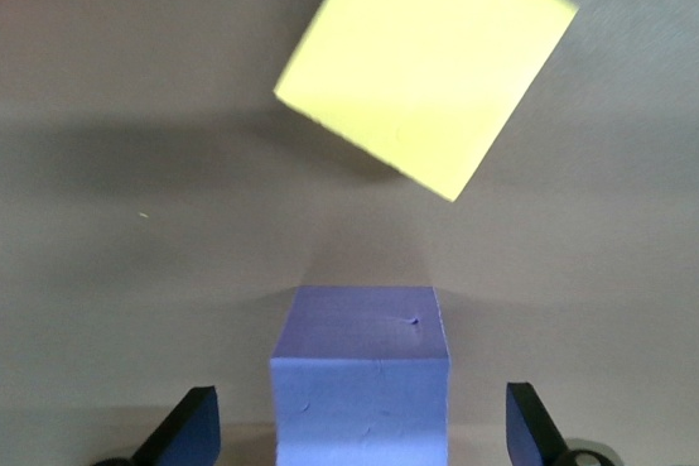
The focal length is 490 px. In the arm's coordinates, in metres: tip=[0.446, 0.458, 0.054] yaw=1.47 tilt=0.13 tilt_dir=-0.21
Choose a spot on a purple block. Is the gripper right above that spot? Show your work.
Purple block: pixel (362, 384)
Spot straight below the gripper: (363, 393)
Error right in the picture ≈ -0.001 m
Error up in the picture ≈ 0.005 m
Picture right, in the arm's axes = (cos(yaw), sin(yaw)) = (cos(1.47), sin(1.47)) = (0.101, 0.995)
Picture up, in the arm's axes = (-sin(yaw), cos(yaw)) = (-0.995, 0.101)
Move = error right × picture right + error up × picture up = -0.001 × (0.101, 0.995) + 0.005 × (-0.995, 0.101) = (-0.005, 0.000) m
Target = tip + move = (0.446, 0.458) + (-0.005, 0.000) = (0.441, 0.458) m
Length of the move = √((-0.005)² + 0.000²) = 0.005 m
Lined up (within 0.02 m)? 0.005 < 0.02, so yes
